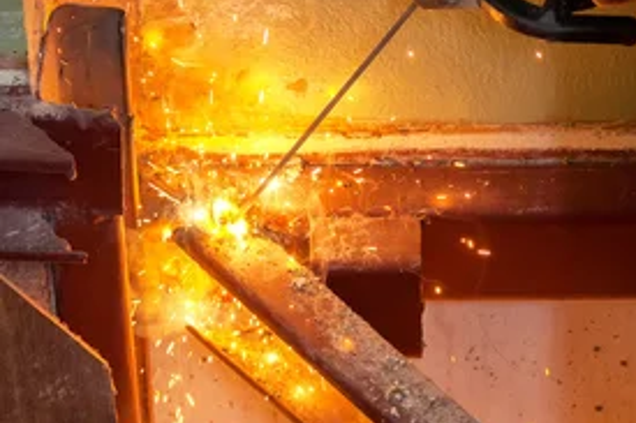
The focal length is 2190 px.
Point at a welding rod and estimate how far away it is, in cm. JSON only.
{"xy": [331, 105], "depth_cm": 198.0}
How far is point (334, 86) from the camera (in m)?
2.043
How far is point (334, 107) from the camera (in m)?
2.057
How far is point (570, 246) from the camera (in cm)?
206.0
